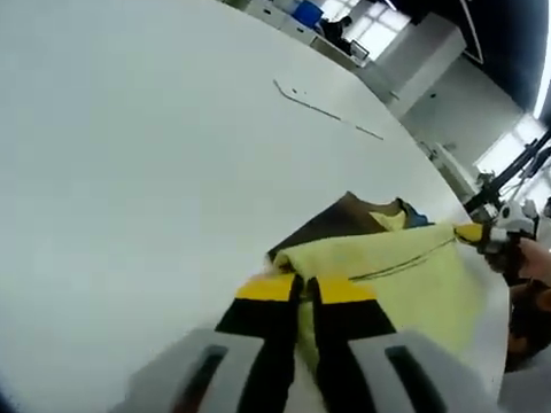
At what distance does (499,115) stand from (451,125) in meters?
1.117

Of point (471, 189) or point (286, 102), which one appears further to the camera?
point (471, 189)

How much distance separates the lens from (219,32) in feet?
1.167

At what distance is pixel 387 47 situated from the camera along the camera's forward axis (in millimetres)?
4078

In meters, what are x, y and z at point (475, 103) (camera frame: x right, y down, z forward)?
(3.893, -1.892, 3.187)

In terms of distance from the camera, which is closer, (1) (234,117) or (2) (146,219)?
(2) (146,219)

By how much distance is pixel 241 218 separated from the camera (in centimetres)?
15.3

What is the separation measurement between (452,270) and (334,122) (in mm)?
296

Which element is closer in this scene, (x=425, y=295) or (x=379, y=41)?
(x=425, y=295)

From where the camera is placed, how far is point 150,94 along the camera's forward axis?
0.551 feet

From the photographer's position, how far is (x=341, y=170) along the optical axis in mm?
271

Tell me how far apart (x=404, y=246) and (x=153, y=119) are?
24.9 centimetres

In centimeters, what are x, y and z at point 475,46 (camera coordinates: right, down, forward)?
(365.3, -284.5, 252.4)

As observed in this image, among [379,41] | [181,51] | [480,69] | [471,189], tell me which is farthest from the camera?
[379,41]

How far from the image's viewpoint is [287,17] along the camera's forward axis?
1682 mm

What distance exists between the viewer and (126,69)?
0.166 meters

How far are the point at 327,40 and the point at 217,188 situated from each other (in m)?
2.568

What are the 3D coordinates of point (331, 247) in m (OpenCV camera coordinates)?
(0.036, 0.027, 0.155)

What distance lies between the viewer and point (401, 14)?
372.1 cm

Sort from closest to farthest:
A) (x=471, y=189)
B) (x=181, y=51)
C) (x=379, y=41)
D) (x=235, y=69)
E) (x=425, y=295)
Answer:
(x=425, y=295), (x=181, y=51), (x=235, y=69), (x=471, y=189), (x=379, y=41)

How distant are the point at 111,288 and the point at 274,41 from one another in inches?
25.96

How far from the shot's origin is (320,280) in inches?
4.49

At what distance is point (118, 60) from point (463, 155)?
505.6 cm
